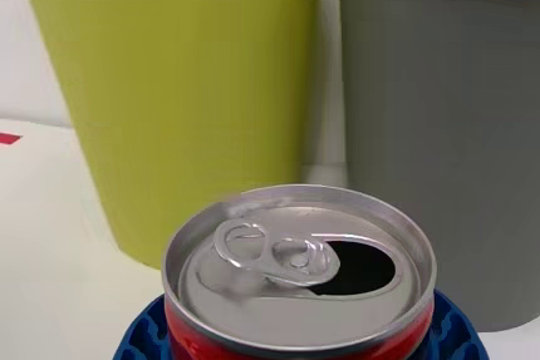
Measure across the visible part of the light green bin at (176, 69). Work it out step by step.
True size ≈ 16.9 cm
Opposite edges: (68, 107), (315, 17)
Apparent size = √((315 - 68)² + (107 - 17)²) = 263 px
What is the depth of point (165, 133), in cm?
29.9
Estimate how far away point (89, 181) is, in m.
0.464
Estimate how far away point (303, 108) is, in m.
0.361
